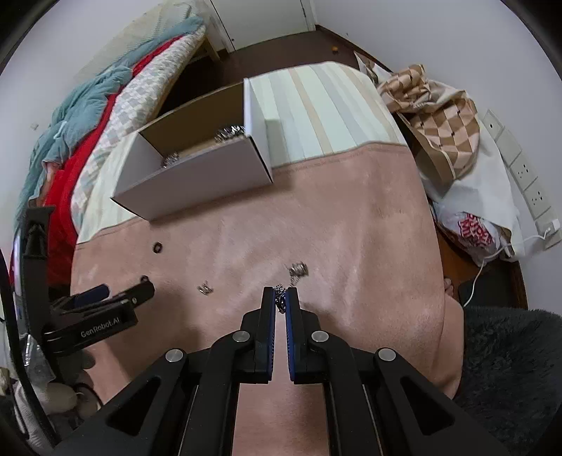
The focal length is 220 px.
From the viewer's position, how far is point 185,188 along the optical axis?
0.21 metres

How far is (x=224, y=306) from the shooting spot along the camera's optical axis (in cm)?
18.8

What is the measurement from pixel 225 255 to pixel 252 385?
0.13 m

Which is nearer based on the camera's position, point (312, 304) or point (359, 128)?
point (312, 304)

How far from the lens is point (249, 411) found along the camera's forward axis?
0.15 m

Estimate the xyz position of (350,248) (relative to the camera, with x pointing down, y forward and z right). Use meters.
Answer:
(0.009, 0.179, 0.061)

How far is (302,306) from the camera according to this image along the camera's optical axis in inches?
6.77

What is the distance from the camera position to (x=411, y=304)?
148 mm

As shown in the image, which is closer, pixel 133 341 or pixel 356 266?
pixel 356 266

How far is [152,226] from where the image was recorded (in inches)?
9.84

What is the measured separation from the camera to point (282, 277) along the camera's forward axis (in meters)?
0.18

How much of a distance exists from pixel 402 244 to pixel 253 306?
142 millimetres

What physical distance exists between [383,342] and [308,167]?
7.19 inches

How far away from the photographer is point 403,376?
48 mm

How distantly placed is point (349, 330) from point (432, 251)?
0.336 ft

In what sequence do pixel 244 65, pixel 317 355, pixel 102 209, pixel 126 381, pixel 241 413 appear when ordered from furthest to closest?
1. pixel 244 65
2. pixel 102 209
3. pixel 126 381
4. pixel 241 413
5. pixel 317 355

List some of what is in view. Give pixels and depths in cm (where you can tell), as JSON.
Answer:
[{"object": "pale striped sheet", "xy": [316, 112], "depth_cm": 25.0}, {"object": "dark silvery chain", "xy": [280, 297]}]

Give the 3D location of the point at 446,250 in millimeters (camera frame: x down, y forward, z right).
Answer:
(38, 531, 525)
